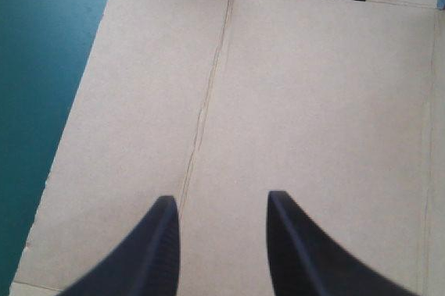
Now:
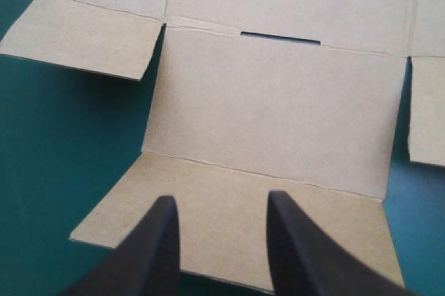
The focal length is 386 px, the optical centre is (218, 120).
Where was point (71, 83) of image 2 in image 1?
out of view
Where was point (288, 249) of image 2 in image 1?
on the gripper
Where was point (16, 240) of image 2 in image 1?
out of view
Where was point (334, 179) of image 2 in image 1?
out of view
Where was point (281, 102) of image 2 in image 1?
out of view
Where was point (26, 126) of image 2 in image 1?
out of view
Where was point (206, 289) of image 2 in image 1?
out of view
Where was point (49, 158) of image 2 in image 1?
out of view
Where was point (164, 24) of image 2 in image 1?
out of view
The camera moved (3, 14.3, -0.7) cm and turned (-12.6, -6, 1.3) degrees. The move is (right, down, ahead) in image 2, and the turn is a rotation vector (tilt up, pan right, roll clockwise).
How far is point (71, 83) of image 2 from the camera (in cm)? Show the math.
Same point in image 1: out of view, so can't triangulate
Depth ≈ 31.4 cm
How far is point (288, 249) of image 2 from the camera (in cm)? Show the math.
Same point in image 1: it moves with the camera, so can't triangulate
Depth ≈ 9.0 cm
